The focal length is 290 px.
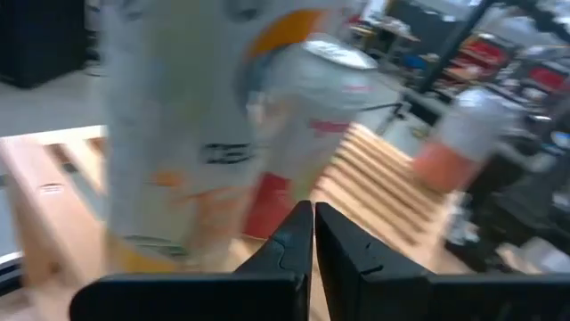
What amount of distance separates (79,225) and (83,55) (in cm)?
261.3

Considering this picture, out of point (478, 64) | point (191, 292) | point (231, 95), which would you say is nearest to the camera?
point (191, 292)

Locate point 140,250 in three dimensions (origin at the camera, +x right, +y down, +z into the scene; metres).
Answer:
(-0.060, 0.035, 0.117)

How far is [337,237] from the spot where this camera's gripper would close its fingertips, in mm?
35

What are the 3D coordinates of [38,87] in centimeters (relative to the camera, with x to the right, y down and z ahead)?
(-160.1, -48.4, 183.6)

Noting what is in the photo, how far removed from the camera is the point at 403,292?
41 millimetres

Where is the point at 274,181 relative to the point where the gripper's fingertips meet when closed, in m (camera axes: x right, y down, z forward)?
(-0.017, -0.009, 0.046)

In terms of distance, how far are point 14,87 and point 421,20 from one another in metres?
5.60

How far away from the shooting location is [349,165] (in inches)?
12.87

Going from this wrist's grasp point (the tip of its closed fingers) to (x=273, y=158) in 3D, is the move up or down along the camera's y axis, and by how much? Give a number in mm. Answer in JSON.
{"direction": "up", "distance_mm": 22}

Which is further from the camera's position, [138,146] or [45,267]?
[45,267]

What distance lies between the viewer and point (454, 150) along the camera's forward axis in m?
0.32

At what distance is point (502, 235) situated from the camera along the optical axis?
512mm

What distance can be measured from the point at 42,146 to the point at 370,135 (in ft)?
1.21

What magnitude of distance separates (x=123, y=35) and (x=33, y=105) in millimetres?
2206

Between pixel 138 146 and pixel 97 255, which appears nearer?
pixel 138 146

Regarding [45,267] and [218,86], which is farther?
[45,267]

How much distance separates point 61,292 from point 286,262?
305 mm

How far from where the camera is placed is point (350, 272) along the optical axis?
64 millimetres

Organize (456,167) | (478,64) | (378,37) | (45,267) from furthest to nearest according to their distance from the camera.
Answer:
(378,37)
(478,64)
(456,167)
(45,267)

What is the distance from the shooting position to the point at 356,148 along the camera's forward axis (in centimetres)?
37.3

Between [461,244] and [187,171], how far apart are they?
0.62 metres

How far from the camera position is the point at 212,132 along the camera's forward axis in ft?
0.30

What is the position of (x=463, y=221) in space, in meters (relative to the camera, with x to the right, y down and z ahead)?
(0.386, 0.128, 0.627)

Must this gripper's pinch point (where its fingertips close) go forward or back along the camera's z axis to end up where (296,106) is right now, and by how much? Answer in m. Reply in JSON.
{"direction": "forward", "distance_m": 0.024}

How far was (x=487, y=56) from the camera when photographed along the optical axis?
13.689ft

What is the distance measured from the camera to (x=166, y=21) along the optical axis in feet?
0.23
